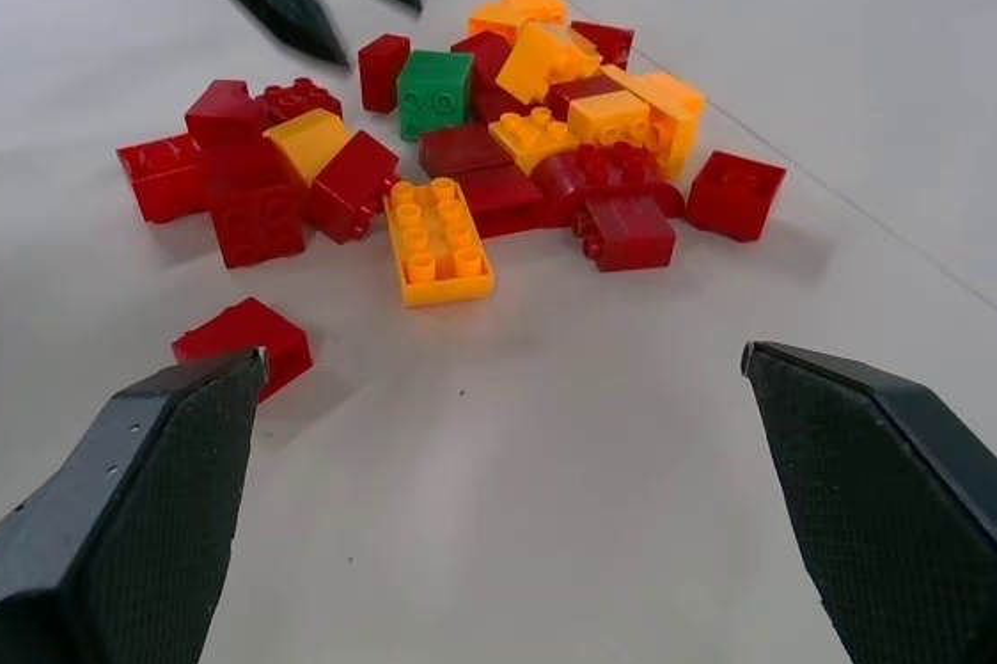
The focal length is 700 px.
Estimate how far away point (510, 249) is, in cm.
27.8
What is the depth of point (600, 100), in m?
0.309
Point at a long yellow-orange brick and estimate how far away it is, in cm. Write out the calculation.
Pixel: (439, 238)
Endpoints: (392, 249), (477, 232)
Apparent size = sqrt((477 - 392)^2 + (249 - 232)^2) = 87 px
Physical size ≈ 3.1 cm
Distance = focal length * physical size / apparent size = 700 * 3.1 / 87 = 24.9 cm
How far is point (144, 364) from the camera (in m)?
0.226
